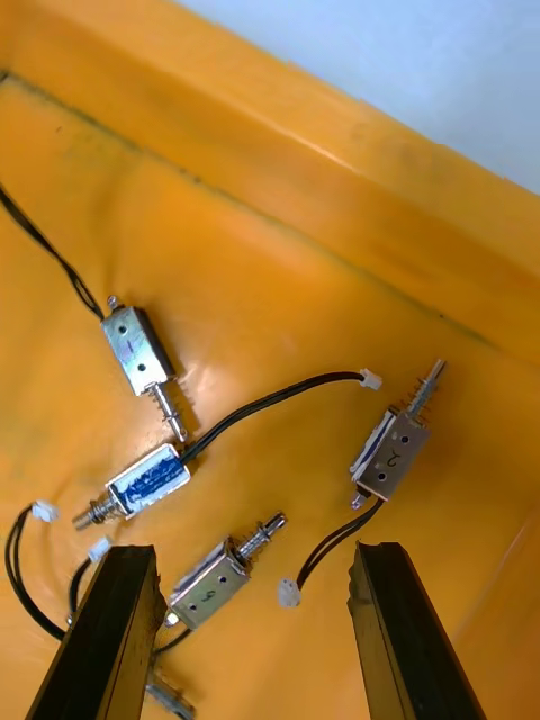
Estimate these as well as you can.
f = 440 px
Q: what is distance of the spot at pixel (181,426) to the camera
(in centimetres) Digits only.
A: 16.1
Q: How far away from the viewer does the spot at pixel (75,63) sit in centimetres? Digits only.
A: 12.8
Q: Need depth of the spot at pixel (318,161) from the camera. (in centimetres) Digits only.
A: 10.5
Q: How far is the spot at pixel (347,556) from me, looking through this camera in centimetres? Digits only.
A: 16.9
Q: Give the 3D distance separating the spot at pixel (181,426) and the spot at pixel (451,390). (in centimetres) Digits only.
A: 10.1
Q: The spot at pixel (82,450) closer than the spot at pixel (117,29)?
A: nope
Q: What's the distance to the spot at pixel (451,390) from the camera position in centimetres? Digits only.
A: 16.5
Q: How far are the spot at pixel (117,29) and the spot at pixel (347,556) from each other in centimetres? Digits only.
A: 18.2
